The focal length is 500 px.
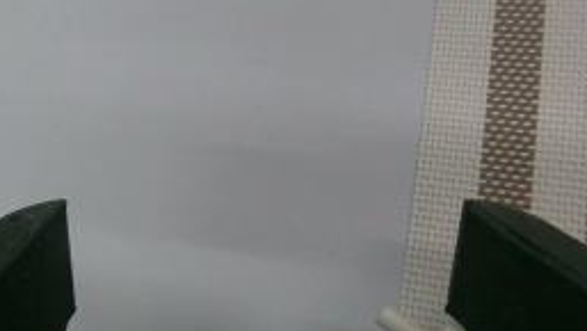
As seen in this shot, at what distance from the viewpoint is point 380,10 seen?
14.2 centimetres

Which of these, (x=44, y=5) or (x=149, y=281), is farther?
(x=44, y=5)

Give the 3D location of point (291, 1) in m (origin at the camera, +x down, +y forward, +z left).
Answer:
(-0.047, 0.147, 0.001)

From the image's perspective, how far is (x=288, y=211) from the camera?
0.128 metres

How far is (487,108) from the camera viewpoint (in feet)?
0.428

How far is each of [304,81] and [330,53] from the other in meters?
0.010

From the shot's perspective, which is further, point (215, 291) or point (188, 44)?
point (188, 44)

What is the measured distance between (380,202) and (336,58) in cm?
4.1

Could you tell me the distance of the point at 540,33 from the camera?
0.135 metres

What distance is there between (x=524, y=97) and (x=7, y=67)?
0.150 meters

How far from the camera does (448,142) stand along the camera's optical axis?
12.9 centimetres

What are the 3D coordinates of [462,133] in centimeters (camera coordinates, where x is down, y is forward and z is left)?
(-0.8, 12.9, -4.1)

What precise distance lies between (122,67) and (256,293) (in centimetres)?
7.9

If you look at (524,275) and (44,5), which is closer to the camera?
(524,275)

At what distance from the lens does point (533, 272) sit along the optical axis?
7.6 centimetres

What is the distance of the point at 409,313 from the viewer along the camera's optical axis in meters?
0.117

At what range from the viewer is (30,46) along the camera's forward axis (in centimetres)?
15.2
